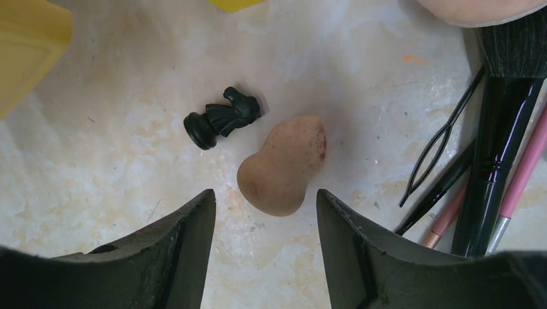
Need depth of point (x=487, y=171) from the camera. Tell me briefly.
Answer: 126 mm or so.
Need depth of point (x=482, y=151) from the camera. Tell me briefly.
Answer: 126 mm, roughly.
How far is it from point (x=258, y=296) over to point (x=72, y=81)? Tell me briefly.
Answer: Estimated: 208 mm.
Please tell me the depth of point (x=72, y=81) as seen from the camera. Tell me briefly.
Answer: About 204 mm.
